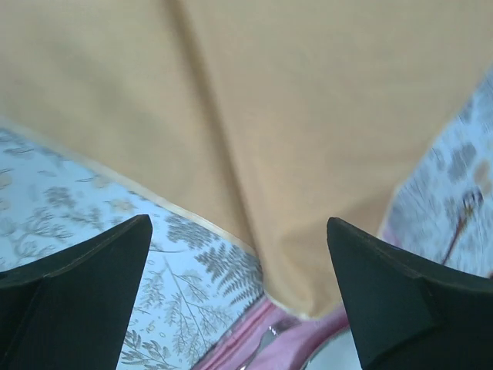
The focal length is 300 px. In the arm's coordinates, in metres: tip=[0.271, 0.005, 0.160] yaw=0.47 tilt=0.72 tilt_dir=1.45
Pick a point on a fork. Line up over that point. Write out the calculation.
Fork: at (276, 329)
Going straight down, the gripper lands at: (170, 167)
Gap right in the image ≈ 0.120 m
Gap up in the image ≈ -0.221 m
Image right, in the arm's axes = (cos(yaw), sin(yaw)) = (cos(0.47), sin(0.47)) = (0.892, 0.453)
Image up, in the arm's axes = (-sin(yaw), cos(yaw)) = (-0.453, 0.892)
Move = gap right · image right + gap up · image up = 0.120 · (0.892, 0.453) + (-0.221) · (-0.453, 0.892) = (0.207, -0.143) m
Goal = tip + move = (0.271, 0.005) + (0.207, -0.143) = (0.478, -0.138) m
Length of the move = √(0.207² + (-0.143)²) = 0.252 m
Lined up before the move (within 0.02 m)? 0.252 ≥ 0.02, so no
